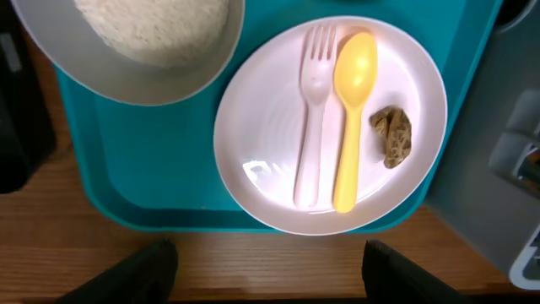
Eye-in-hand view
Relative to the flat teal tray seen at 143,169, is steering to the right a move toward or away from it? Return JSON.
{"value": "away from"}

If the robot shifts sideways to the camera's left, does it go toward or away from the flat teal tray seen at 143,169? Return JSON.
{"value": "toward"}

